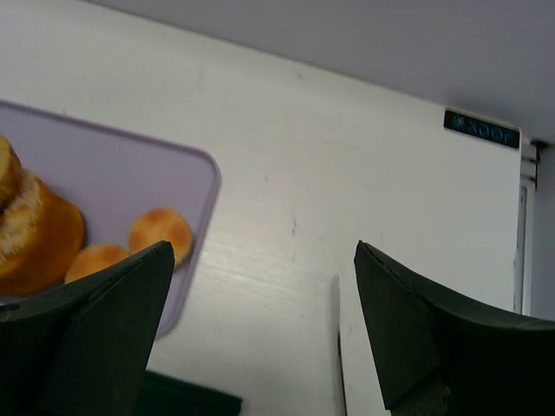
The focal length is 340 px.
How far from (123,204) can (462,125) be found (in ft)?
1.516

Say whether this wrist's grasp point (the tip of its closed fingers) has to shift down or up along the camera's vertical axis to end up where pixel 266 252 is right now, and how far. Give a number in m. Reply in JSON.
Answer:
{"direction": "down", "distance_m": 0.029}

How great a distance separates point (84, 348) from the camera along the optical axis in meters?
0.083

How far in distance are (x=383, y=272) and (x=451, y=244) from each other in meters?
0.360

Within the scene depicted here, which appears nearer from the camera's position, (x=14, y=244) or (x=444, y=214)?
(x=14, y=244)

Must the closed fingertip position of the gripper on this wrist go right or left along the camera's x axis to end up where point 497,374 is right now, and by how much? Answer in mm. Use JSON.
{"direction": "right", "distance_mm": 43}

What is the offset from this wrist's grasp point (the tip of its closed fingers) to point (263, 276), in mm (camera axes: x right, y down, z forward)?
(-10, 56, 237)

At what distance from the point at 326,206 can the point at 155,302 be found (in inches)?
12.22

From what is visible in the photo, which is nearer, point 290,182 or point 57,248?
point 57,248

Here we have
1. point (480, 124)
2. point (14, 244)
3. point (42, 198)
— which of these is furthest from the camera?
point (480, 124)

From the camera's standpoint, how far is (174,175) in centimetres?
40.7

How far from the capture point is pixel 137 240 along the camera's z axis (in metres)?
0.347

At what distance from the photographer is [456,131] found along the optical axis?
471mm

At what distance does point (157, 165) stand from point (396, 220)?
30.1cm

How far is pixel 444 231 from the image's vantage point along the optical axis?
0.425 m

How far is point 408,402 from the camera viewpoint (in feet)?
0.296

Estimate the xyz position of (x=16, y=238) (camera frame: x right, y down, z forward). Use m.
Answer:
(-0.217, 0.021, 0.278)

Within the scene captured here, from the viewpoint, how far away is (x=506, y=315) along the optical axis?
7.6 centimetres

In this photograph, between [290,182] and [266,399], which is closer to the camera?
[266,399]

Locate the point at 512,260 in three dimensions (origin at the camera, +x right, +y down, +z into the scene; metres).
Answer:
(0.296, 0.060, 0.424)

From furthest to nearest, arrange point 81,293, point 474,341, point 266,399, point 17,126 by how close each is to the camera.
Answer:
point 17,126 → point 266,399 → point 81,293 → point 474,341

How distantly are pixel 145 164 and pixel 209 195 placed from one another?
87 millimetres

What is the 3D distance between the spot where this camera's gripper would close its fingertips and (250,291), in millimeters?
242

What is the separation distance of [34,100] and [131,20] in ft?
0.560

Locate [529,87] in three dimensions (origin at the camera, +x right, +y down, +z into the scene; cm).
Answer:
(31.5, -15.7, 42.0)

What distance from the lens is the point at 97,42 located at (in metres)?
0.454

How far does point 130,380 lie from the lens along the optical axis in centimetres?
10.8
